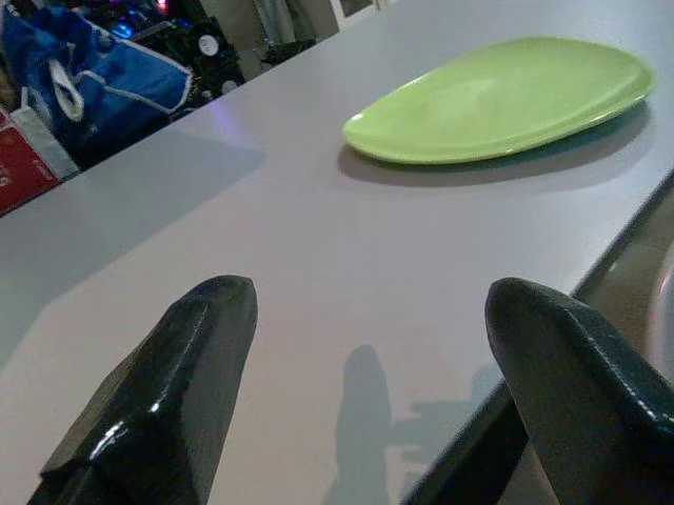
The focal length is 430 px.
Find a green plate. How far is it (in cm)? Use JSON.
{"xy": [506, 95], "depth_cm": 34.8}
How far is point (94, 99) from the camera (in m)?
0.752
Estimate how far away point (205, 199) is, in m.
0.402
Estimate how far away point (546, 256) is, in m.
0.201
